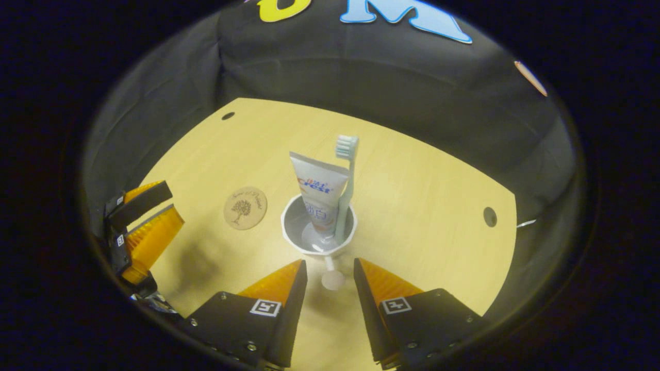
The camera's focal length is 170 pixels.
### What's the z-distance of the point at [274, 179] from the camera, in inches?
12.0 inches

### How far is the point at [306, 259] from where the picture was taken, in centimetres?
22.7 centimetres

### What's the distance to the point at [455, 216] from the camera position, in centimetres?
25.4 centimetres

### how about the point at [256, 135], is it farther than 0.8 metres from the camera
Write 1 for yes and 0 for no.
0

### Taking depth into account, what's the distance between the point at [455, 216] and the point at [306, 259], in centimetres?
28.8 centimetres

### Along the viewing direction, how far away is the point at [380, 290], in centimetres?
8.7 centimetres

